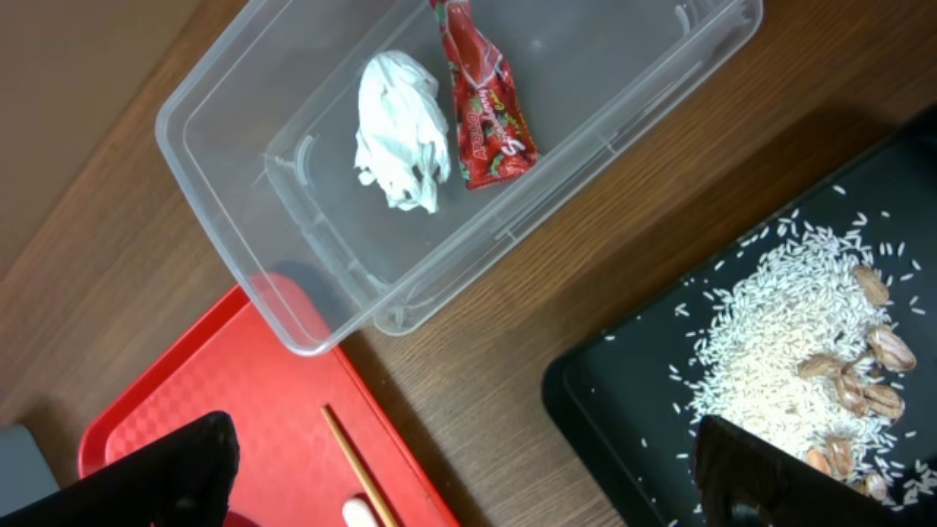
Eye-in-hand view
- the red wrapper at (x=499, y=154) along-axis offset from fingertips: 9.1 inches
- delta to the white tissue at (x=401, y=132) (gripper frame): Left 1.7 inches, then up 0.7 inches, then forward 9.9 inches
- claw alignment to the red wrapper: Right 0.8 inches, then up 0.3 inches
- end effector tip to the black tray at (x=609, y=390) distance: 9.3 inches
